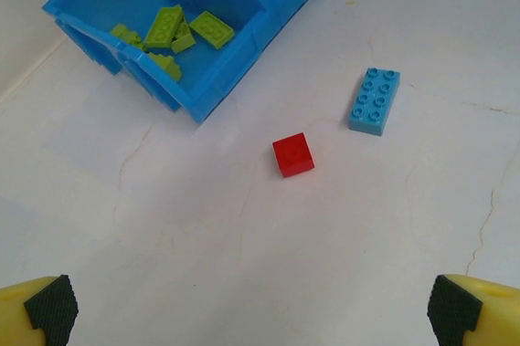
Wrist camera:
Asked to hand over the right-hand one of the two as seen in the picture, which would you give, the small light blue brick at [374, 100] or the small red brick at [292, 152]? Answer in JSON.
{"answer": "the small light blue brick"}
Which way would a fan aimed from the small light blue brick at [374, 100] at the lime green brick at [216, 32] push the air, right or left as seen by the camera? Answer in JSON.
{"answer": "left"}
